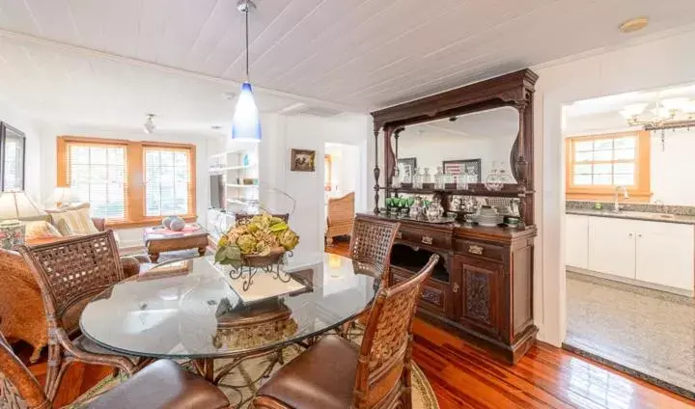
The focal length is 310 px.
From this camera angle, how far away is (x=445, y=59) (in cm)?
229

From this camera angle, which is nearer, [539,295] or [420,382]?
[420,382]

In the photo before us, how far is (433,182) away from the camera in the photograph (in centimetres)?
325

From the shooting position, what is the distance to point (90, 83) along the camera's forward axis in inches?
120

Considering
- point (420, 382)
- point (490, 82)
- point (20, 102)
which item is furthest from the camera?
point (20, 102)

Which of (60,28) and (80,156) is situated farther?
(80,156)

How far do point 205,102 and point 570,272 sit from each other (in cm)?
530

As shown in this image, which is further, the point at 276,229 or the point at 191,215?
the point at 191,215

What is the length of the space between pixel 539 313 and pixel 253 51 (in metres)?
3.02

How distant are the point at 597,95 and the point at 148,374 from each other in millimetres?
3128

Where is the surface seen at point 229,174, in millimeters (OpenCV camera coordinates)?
(-2230, -573, 5805)

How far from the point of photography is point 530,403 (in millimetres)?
1809

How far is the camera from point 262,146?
4.59m

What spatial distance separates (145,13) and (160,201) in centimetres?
563

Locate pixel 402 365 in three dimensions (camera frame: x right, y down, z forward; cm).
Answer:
(23, 68, 131)

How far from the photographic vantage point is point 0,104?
365 cm

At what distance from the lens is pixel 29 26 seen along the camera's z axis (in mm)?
1830

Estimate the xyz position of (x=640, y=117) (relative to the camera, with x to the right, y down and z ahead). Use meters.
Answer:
(3.50, -1.04, 3.68)

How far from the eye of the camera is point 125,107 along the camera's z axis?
4.11m

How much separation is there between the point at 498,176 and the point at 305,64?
1895 mm

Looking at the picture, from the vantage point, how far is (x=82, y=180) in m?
5.80

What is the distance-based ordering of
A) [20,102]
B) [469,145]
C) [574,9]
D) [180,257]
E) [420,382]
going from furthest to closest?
[180,257]
[20,102]
[469,145]
[420,382]
[574,9]

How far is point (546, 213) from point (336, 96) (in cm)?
230
